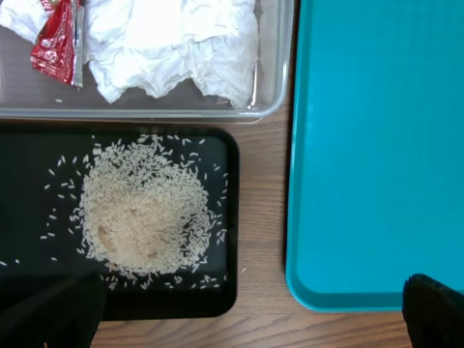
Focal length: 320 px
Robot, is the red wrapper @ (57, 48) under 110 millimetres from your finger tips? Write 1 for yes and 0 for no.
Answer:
0
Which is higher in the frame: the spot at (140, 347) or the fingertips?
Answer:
The fingertips.
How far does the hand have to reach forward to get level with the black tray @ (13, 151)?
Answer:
212 millimetres.
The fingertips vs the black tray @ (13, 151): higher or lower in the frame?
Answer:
Lower.
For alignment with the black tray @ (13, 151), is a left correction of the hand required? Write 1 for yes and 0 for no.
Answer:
1
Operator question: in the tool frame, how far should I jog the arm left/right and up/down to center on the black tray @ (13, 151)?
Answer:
Left by 236 millimetres; down by 40 millimetres.
